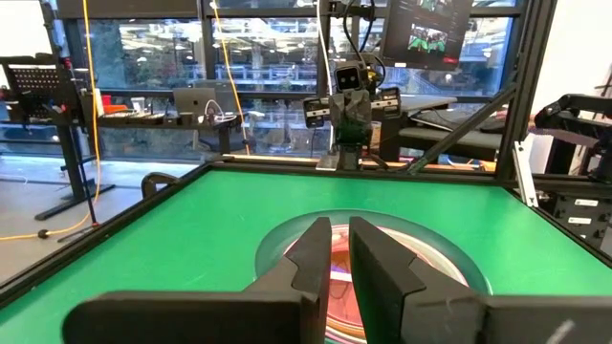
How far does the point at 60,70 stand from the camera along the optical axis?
1853mm

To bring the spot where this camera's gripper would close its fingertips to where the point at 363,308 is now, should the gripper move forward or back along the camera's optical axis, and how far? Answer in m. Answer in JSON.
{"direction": "back", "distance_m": 0.024}

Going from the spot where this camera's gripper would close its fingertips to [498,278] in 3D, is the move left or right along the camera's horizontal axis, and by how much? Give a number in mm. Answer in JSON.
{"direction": "right", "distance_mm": 230}

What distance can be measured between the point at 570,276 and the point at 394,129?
2.398 ft

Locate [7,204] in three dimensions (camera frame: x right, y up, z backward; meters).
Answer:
(-2.389, -0.230, -2.429)

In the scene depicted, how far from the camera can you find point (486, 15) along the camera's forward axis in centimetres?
272.8

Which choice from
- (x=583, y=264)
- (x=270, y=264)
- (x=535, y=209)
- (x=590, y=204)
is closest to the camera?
(x=270, y=264)

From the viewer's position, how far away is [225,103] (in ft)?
7.44

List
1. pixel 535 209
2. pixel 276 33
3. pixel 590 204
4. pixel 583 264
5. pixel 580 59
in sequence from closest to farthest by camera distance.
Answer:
1. pixel 583 264
2. pixel 535 209
3. pixel 590 204
4. pixel 580 59
5. pixel 276 33

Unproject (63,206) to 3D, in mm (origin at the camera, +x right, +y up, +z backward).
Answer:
(-1877, -244, -2345)

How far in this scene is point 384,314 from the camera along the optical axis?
6.9cm

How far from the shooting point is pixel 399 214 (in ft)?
1.83

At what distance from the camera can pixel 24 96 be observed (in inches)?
74.24

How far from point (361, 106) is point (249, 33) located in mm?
2955

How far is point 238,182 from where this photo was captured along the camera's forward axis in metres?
0.70

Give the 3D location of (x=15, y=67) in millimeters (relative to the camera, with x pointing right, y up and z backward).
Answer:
(-1755, 645, -1839)

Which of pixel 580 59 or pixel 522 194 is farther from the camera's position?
pixel 580 59

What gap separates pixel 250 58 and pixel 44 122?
73.01 inches

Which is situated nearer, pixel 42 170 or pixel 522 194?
pixel 522 194

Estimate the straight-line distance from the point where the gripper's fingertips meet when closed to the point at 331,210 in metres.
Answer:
0.34

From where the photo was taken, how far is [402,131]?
1052mm

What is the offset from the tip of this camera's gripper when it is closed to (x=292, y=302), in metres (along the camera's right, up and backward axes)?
(-0.012, 0.005, 0.075)

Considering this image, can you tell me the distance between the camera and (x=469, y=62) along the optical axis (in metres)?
2.90

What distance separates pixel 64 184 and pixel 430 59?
10.550 ft

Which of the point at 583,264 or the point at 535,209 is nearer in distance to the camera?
the point at 583,264

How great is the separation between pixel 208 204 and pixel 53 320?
0.30m

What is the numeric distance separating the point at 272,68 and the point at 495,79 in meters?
2.18
